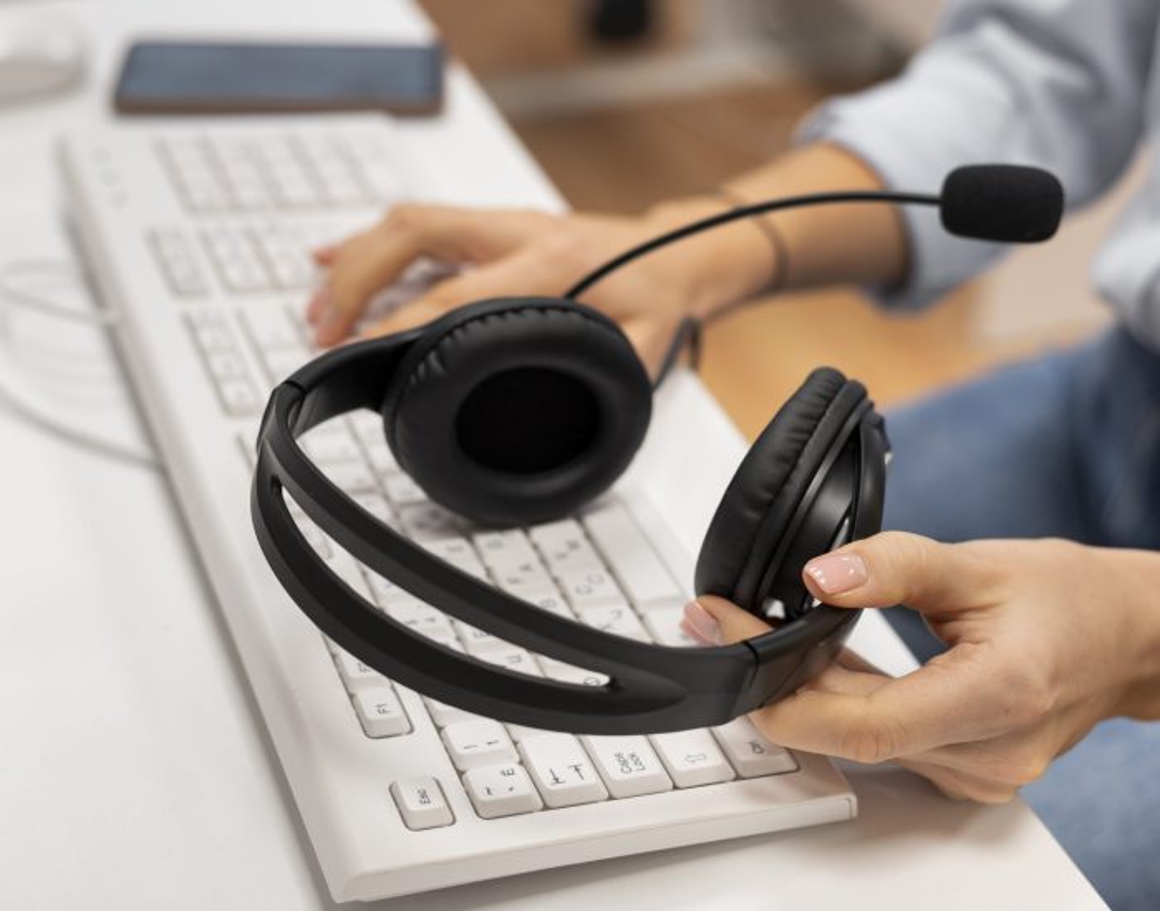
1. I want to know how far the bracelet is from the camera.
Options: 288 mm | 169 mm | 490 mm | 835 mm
835 mm
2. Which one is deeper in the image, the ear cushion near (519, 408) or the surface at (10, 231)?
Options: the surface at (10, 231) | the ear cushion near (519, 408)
the surface at (10, 231)
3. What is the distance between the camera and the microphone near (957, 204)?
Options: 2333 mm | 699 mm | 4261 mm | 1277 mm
699 mm
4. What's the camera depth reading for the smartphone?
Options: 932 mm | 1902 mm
932 mm
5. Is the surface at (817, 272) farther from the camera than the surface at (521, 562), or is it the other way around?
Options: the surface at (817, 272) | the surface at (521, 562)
the surface at (817, 272)
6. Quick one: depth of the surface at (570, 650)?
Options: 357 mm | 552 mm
552 mm
